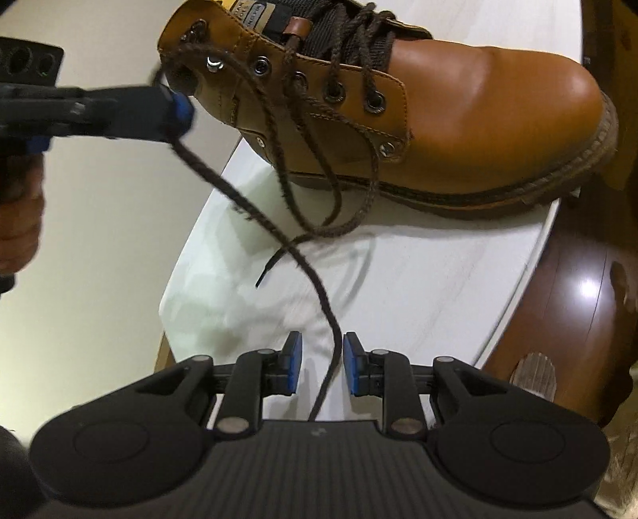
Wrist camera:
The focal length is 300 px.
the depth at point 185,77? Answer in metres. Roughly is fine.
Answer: 0.13 m
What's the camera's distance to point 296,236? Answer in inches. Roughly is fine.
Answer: 10 in
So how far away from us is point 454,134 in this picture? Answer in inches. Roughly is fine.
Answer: 5 in
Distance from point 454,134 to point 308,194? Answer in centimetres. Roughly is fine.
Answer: 16 cm
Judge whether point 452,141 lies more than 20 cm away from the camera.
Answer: no
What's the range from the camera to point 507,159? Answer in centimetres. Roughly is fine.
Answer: 12 cm
